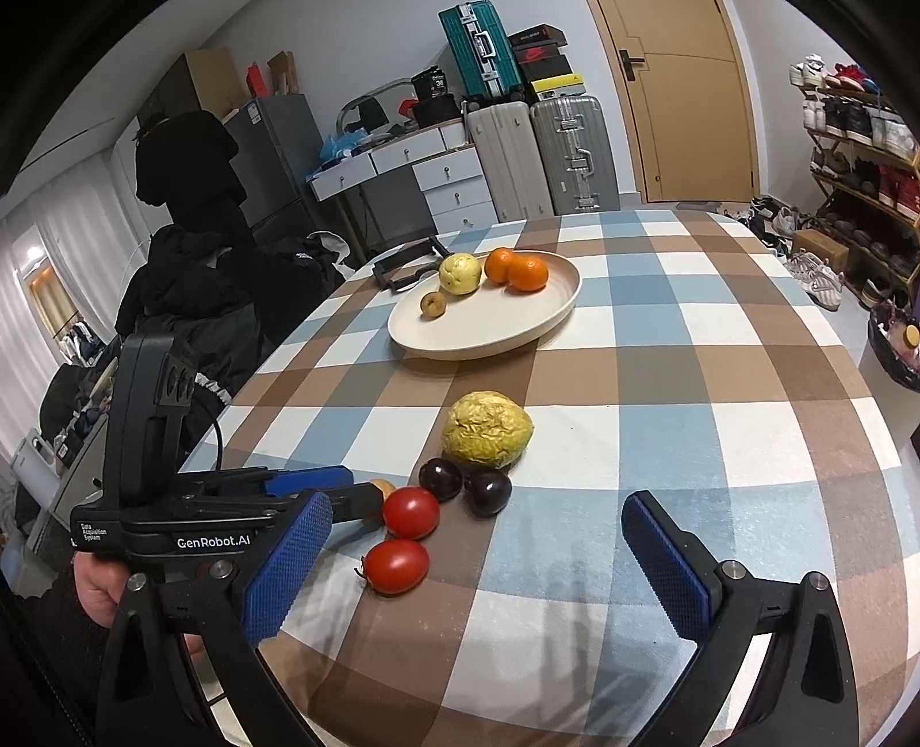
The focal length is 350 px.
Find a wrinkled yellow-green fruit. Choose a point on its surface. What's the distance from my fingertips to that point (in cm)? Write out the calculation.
Where the fingertips would meet: pixel (480, 495), depth ≈ 12.9 cm
Wrinkled yellow-green fruit: pixel (487, 429), depth ≈ 20.5 cm
Forward = object depth − fingertip depth = 20.5 − 12.9 = 7.6 cm
Right of the fingertips ≈ 0.5 cm
Down from the fingertips ≈ -1.8 cm
Distance = √(forward² + right² + down²) = √(7.6² + 0.5² + (-1.8)²) = 7.8 cm
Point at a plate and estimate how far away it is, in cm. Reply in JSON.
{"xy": [493, 320], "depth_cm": 36.9}
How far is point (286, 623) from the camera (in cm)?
17.7
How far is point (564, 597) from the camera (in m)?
0.16
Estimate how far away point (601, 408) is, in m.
0.24
